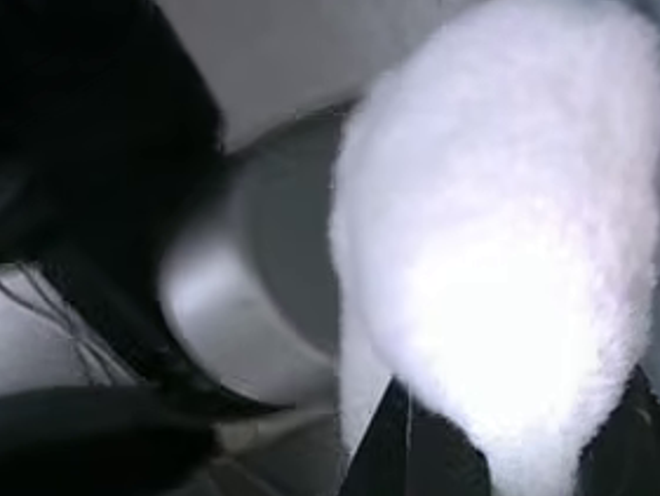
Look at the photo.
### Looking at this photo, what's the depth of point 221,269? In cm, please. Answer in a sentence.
The distance from the camera to point 221,269 is 27.8 centimeters.

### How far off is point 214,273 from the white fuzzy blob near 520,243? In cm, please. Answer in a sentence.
The actual distance between the white fuzzy blob near 520,243 and point 214,273 is close to 18.9 centimeters.

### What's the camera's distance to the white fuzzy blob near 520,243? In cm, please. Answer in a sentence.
Seen from the camera, the white fuzzy blob near 520,243 lies at a depth of 9.8 centimeters.

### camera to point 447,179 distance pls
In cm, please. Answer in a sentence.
The depth of point 447,179 is 10.3 centimeters.

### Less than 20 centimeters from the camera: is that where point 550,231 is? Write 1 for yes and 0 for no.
1

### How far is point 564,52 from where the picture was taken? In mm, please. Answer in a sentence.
Looking through the camera, point 564,52 is about 105 millimeters away.

